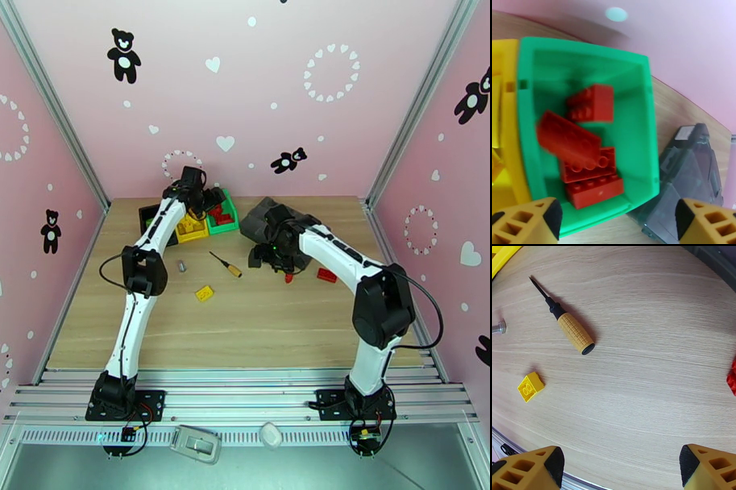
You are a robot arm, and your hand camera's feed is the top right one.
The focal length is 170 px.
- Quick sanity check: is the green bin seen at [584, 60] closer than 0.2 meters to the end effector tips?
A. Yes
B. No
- A
